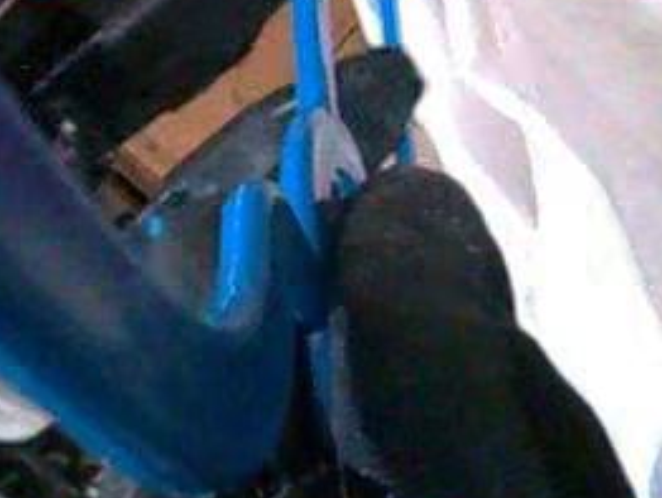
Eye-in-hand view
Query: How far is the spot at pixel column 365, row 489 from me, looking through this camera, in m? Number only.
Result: 0.063
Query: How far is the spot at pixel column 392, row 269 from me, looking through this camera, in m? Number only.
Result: 0.073
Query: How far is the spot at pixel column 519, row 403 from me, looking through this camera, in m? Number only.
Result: 0.065
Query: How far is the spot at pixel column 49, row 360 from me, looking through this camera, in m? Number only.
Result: 0.055
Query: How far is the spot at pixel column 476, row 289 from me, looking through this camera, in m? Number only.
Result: 0.073
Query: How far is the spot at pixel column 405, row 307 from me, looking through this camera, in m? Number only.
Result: 0.070
